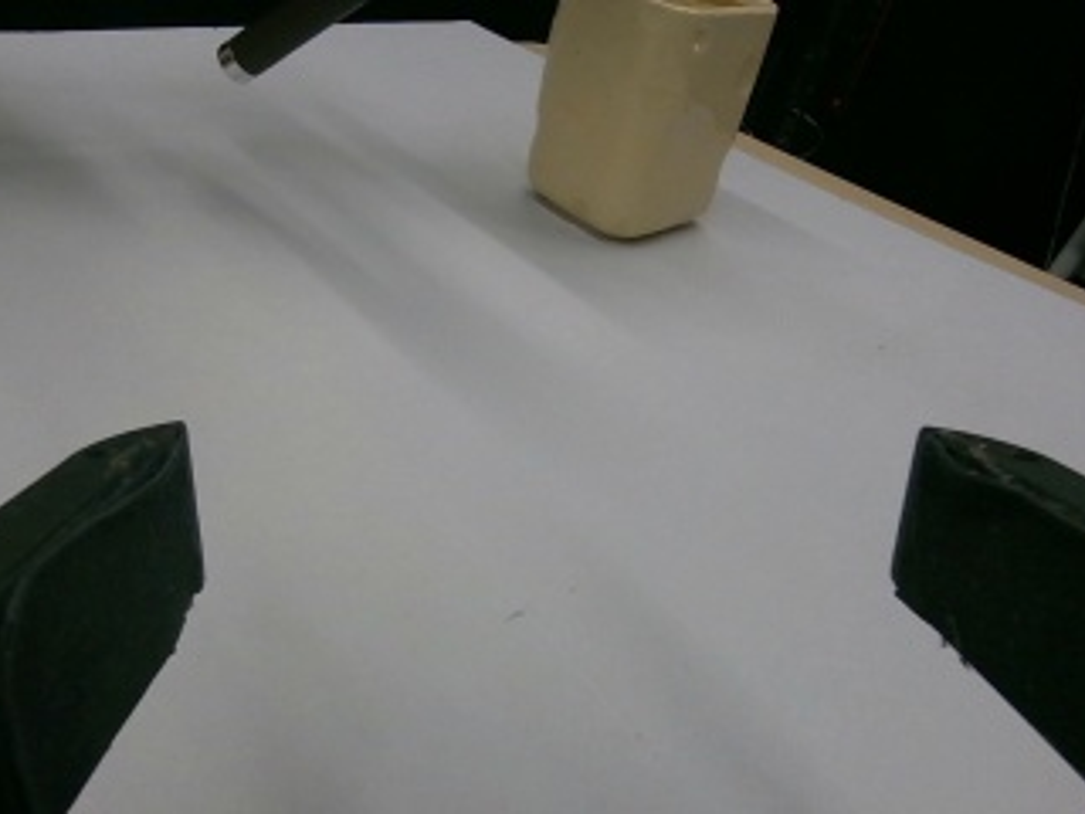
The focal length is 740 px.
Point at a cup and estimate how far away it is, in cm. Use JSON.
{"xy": [645, 103], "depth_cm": 32.4}
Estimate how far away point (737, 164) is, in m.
0.489
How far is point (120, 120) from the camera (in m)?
0.412
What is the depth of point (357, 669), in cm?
17.4
